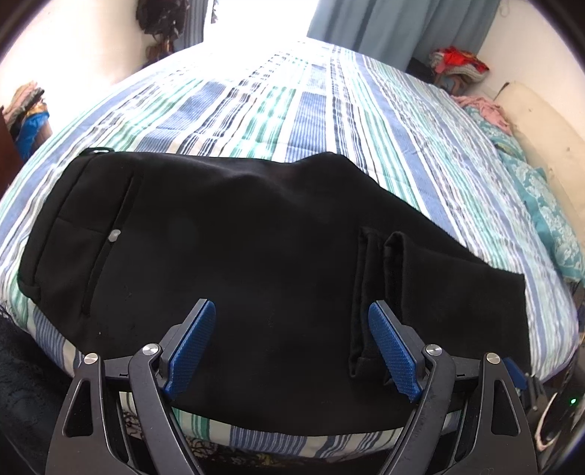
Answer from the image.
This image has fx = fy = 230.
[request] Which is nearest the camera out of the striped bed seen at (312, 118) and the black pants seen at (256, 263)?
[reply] the black pants
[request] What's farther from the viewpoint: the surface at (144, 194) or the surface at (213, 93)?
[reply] the surface at (213, 93)
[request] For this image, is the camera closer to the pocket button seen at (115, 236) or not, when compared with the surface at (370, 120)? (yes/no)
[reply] yes
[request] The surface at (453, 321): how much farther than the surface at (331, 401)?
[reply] 0.028 metres
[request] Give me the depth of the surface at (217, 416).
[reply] 0.105 metres
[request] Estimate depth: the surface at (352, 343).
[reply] 0.149 metres
